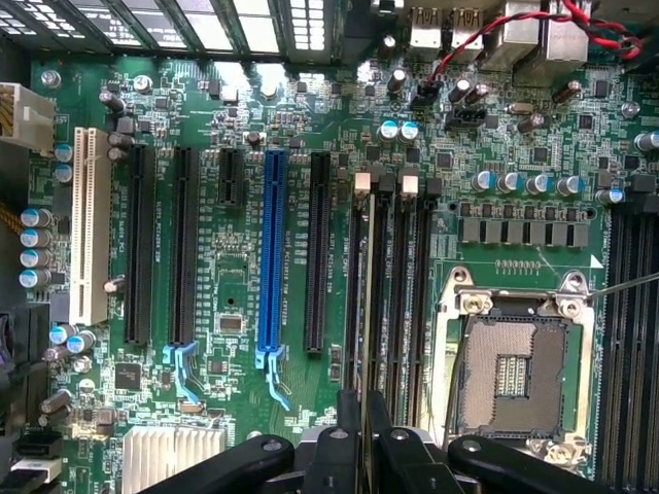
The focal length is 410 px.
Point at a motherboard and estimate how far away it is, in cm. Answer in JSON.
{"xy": [271, 237], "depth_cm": 18.2}
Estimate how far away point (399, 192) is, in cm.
18.7
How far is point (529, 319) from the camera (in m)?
0.192
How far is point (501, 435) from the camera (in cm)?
19.3
